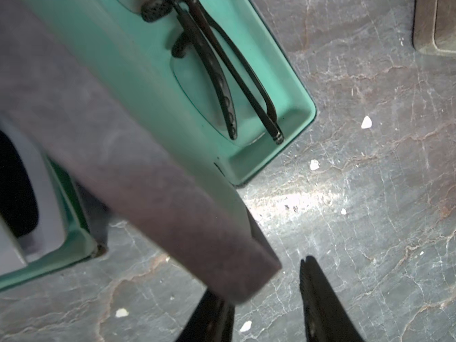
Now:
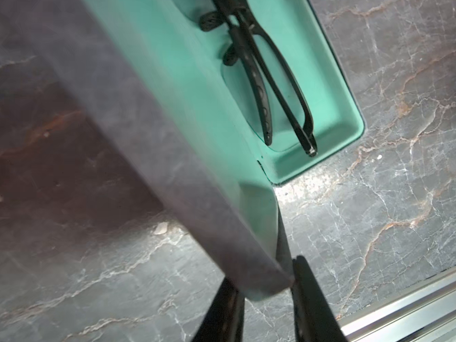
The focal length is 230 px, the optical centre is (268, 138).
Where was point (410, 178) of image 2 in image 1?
[444, 268]
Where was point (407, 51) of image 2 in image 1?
[452, 165]
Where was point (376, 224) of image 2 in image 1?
[413, 308]
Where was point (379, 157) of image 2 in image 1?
[421, 253]
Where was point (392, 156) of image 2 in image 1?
[431, 251]
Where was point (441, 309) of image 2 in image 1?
out of view
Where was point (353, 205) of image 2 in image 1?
[397, 294]
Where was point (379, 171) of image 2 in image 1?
[420, 264]
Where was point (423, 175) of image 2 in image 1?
[454, 265]
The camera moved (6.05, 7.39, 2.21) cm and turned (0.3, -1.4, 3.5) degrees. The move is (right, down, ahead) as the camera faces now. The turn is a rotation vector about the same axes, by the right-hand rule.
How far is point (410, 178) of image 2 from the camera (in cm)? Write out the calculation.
Match in image 1: (444, 268)
Lens distortion: small, but non-square pixels can throw off triangulation
Estimated depth: about 18.8 cm
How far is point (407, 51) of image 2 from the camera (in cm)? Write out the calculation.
Match in image 1: (452, 165)
Lens distortion: small, but non-square pixels can throw off triangulation
Estimated depth: about 17.2 cm
